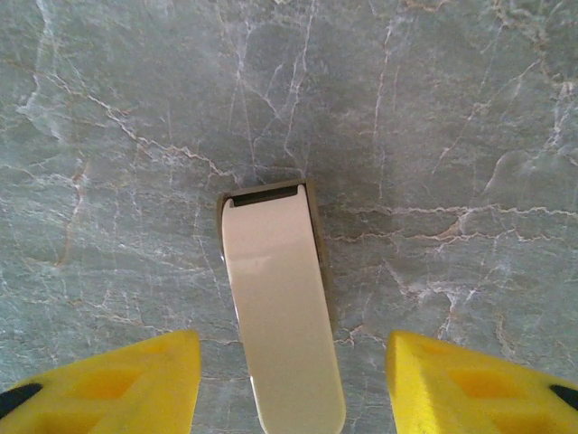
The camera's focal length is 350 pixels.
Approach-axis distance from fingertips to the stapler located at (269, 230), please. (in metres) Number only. 0.007
